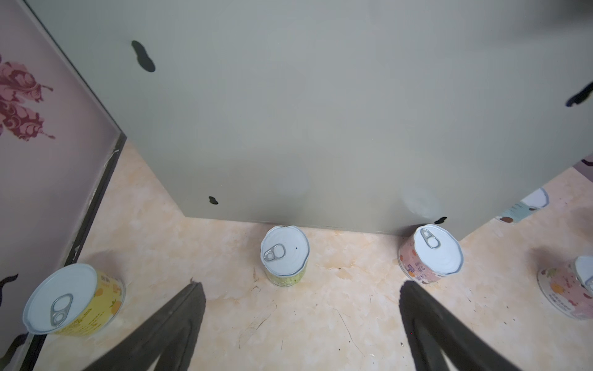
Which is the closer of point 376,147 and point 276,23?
point 276,23

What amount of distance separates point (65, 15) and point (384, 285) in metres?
0.469

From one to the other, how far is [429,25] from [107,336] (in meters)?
0.498

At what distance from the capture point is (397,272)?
35.8cm

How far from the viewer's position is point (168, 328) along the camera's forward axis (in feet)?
0.234

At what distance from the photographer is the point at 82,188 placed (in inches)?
17.81

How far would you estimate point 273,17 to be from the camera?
0.494ft

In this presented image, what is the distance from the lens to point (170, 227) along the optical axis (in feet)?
1.271

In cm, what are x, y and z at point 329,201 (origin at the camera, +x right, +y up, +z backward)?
(4.6, -3.6, -32.3)

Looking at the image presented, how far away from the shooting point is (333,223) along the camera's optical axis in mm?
378

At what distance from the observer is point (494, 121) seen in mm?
201

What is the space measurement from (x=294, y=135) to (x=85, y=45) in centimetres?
19.5

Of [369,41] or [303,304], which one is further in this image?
[303,304]

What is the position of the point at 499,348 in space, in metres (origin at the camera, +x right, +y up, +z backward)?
(0.290, -0.235, -0.301)

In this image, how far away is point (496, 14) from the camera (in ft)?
0.462

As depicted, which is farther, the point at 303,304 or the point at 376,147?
the point at 303,304

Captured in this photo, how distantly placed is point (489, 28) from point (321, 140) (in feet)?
0.499
